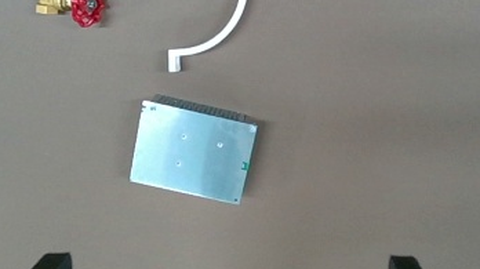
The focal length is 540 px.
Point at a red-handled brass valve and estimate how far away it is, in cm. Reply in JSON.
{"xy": [86, 0], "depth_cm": 57.5}
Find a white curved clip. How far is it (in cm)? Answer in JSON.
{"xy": [174, 55], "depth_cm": 59.7}
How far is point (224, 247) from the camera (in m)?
0.671
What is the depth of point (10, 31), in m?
0.621
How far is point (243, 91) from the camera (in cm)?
62.9
